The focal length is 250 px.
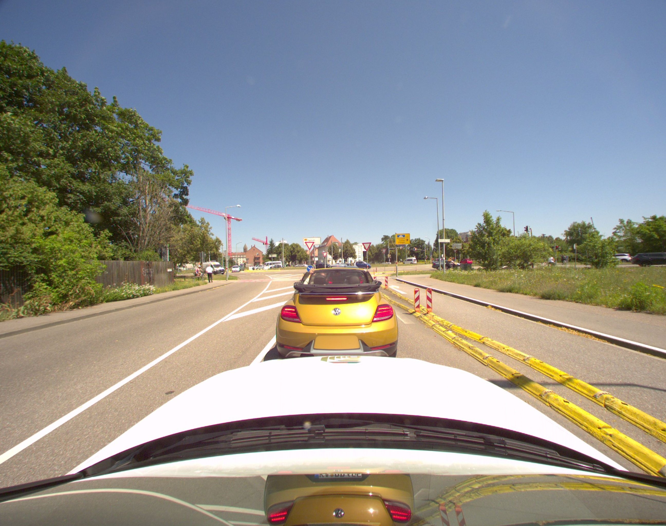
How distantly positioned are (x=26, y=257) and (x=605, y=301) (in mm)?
18760

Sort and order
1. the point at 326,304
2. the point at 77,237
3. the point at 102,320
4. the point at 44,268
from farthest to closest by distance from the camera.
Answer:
the point at 77,237
the point at 44,268
the point at 102,320
the point at 326,304

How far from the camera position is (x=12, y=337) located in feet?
20.3

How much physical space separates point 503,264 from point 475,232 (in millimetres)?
4039

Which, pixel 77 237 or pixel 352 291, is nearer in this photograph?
pixel 352 291

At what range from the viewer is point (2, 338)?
6298mm

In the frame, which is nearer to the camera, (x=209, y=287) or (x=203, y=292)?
(x=203, y=292)

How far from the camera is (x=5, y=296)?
334 inches

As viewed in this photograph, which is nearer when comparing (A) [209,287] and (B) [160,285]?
(B) [160,285]

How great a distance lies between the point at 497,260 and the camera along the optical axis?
23.4 meters

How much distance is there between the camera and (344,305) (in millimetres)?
3557

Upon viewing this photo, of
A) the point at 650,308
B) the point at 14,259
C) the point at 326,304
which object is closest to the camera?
the point at 326,304

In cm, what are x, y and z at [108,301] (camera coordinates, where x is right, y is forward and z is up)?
(-1093, 1189, -189)

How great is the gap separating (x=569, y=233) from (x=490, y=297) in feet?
296

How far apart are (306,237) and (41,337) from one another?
20.4m

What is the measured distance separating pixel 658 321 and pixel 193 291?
19839 mm

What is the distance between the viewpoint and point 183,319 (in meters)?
7.58

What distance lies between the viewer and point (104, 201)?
1640 cm

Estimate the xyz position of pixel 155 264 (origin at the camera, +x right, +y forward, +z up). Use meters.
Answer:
(-12.04, 16.49, -0.21)

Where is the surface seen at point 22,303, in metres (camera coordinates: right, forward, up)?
(-10.27, 8.12, -1.35)

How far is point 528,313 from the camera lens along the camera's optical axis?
6631mm

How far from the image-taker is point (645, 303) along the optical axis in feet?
20.2

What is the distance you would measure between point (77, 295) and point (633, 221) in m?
74.8
